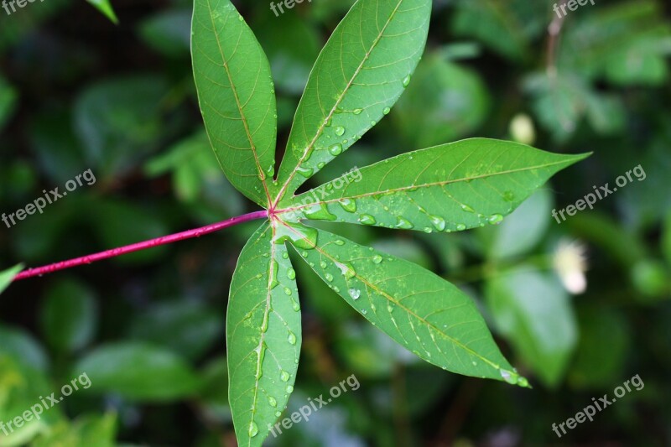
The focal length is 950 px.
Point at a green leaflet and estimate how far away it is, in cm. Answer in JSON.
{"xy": [434, 186], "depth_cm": 35.7}
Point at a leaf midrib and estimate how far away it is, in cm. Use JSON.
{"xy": [413, 185], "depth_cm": 35.8}
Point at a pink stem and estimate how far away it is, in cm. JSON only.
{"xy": [140, 246], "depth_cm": 35.5}
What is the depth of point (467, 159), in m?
0.353
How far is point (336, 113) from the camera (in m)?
0.361
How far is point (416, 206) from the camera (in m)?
0.358
